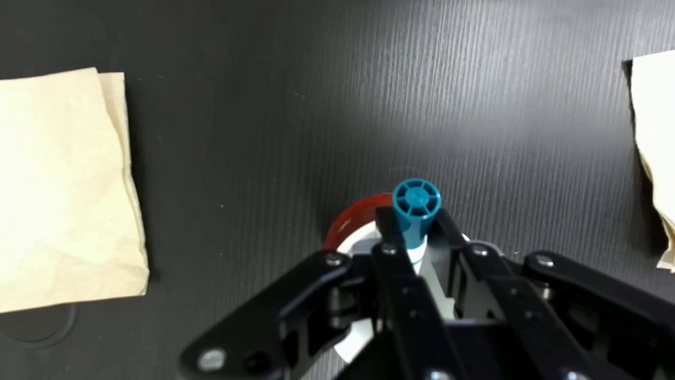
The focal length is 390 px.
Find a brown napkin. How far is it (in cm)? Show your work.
Pixel: (74, 256)
Opposite edges: (47, 75), (75, 301)
Size in the image = √((75 - 47)² + (301 - 75)²) = 228 px
Actual size ≈ 16.5 cm
Distance = focal length · actual size / size in the image = 390 · 16.5 / 228 = 28.2 cm
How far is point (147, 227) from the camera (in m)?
0.292
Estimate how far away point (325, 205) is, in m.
0.292
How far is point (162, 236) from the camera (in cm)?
29.3
